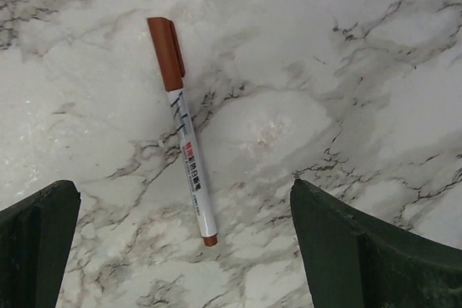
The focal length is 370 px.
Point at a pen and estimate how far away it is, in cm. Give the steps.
Position in the image: (163, 30)
Endpoints: (159, 17), (216, 243)
Span in the image = √((216 - 159)² + (243 - 17)²) = 233 px
Real span ≈ 13.9 cm
Distance from the camera = focal length · real span / span in the image = 370 · 13.9 / 233 = 22.1 cm
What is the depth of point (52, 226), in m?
0.12
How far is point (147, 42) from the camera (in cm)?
21.4
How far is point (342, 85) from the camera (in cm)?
22.6
